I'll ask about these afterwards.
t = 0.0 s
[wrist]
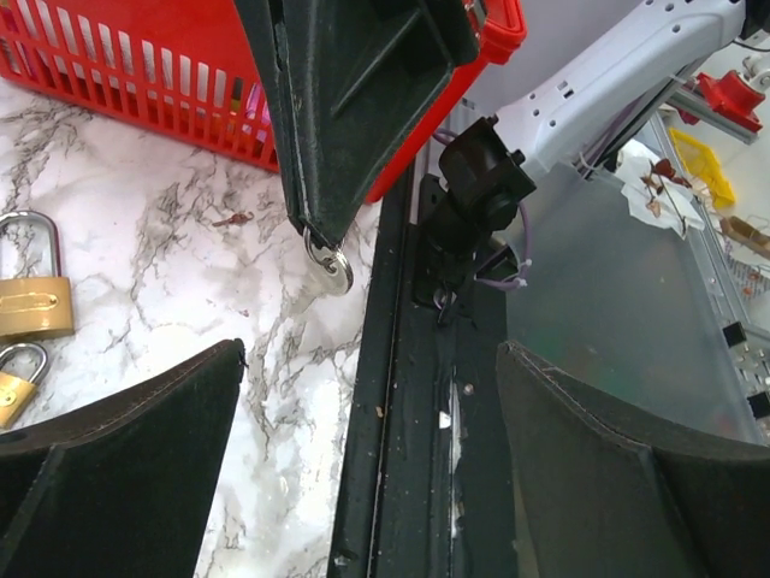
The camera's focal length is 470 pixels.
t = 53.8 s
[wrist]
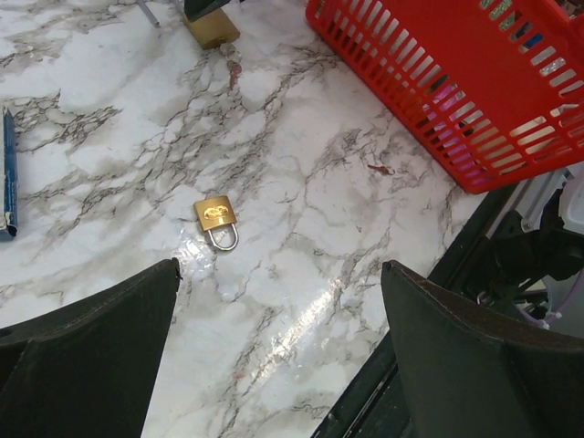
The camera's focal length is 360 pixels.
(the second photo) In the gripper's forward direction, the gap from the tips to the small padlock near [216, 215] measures 15.9 cm.
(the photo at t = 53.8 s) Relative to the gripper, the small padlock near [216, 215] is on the left.
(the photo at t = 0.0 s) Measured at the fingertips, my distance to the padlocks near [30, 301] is 30.8 cm.
